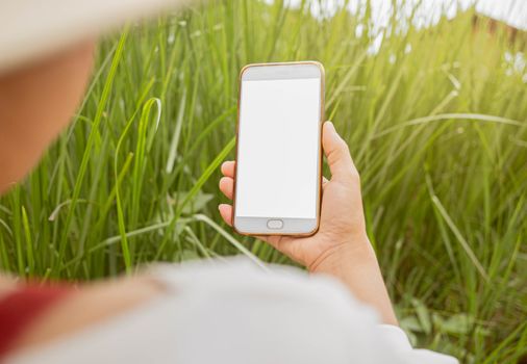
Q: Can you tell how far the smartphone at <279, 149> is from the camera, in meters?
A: It's about 1.036 meters away.
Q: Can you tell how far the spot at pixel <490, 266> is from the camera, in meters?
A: It's about 1.201 meters away.
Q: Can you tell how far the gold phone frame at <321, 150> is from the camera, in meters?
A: It's about 0.995 meters away.
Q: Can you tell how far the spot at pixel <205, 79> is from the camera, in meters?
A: It's about 1.182 meters away.
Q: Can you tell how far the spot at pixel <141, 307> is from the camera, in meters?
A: It's about 0.563 meters away.
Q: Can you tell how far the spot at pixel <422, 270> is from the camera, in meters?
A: It's about 1.255 meters away.
